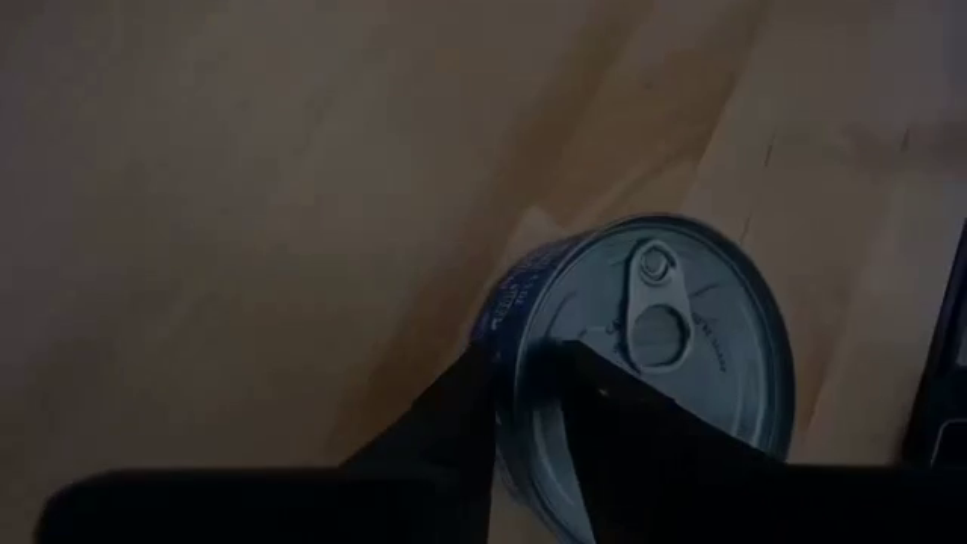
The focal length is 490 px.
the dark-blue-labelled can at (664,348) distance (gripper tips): 0.031m.
